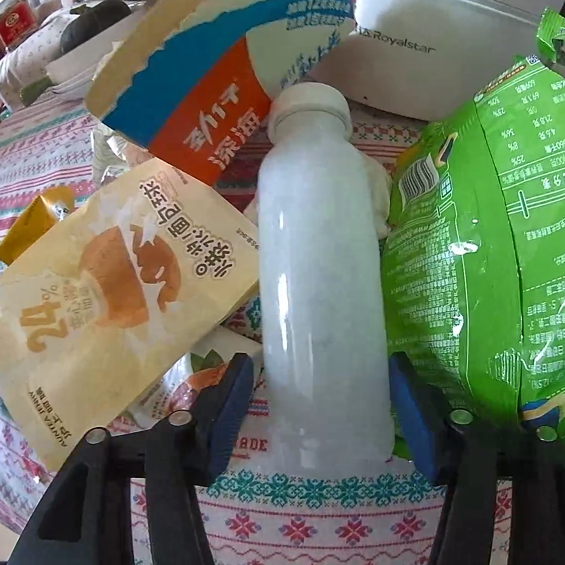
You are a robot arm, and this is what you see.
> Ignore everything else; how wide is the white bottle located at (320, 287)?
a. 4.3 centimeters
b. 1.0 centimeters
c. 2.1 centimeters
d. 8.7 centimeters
a
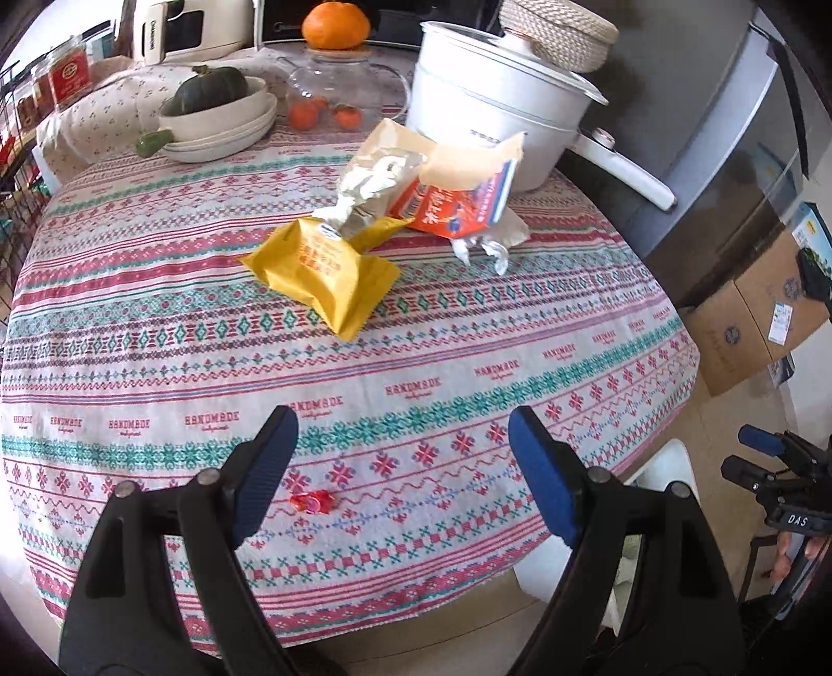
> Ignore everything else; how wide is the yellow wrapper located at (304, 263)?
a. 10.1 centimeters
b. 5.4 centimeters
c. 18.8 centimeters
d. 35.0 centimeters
b
